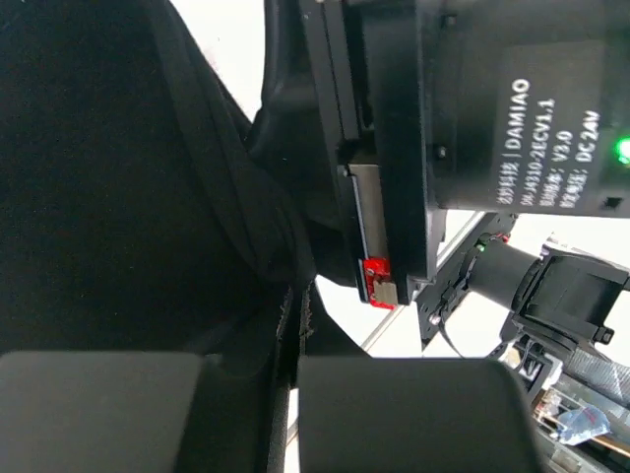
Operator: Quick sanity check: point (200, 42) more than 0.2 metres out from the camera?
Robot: no
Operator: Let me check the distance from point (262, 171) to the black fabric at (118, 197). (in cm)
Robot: roughly 6 centimetres
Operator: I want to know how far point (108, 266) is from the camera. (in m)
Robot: roughly 0.15 metres
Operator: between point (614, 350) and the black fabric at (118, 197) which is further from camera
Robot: point (614, 350)
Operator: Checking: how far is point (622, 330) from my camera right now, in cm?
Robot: roughly 30 centimetres
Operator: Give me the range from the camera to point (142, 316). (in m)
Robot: roughly 0.16 metres
